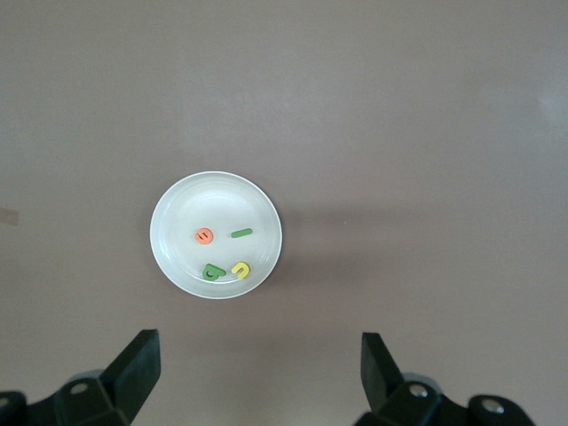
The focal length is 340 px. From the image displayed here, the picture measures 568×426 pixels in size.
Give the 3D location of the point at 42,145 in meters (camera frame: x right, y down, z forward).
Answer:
(-0.369, -0.104, 0.514)

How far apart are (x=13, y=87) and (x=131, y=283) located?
338 millimetres

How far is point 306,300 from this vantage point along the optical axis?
22.20 inches

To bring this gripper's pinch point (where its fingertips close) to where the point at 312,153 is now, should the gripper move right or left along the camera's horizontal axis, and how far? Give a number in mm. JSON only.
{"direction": "right", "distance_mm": 51}

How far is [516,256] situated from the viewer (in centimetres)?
55.7

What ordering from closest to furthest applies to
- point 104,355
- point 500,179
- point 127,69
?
point 127,69, point 500,179, point 104,355

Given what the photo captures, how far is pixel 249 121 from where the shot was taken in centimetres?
51.4

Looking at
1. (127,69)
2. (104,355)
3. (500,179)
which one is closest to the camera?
(127,69)

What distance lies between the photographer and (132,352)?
12.7cm

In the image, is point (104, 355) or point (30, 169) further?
point (104, 355)

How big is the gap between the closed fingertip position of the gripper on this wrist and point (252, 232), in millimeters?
379

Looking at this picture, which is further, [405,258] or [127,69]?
[405,258]

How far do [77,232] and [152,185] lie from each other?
144 millimetres

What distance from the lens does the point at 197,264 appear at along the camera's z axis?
21.45 inches

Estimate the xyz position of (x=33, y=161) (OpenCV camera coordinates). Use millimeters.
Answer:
(-386, -80, 518)

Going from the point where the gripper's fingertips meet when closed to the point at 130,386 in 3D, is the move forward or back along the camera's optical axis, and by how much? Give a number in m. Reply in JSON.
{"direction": "back", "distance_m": 0.042}

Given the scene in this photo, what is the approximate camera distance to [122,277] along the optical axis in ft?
1.811

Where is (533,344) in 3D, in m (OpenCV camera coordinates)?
(0.424, 0.224, 0.583)

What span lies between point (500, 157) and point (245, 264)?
432mm

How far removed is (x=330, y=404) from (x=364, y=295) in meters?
0.207

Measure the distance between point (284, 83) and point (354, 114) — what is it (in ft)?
0.373

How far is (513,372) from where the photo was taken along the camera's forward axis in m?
0.590

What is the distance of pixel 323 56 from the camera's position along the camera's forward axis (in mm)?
500

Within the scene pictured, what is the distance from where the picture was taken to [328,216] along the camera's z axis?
0.541m

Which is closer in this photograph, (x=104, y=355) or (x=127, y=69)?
(x=127, y=69)

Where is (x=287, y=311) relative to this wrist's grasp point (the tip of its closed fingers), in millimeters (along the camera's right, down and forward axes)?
(12, 100, 403)

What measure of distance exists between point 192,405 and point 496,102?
2.296ft
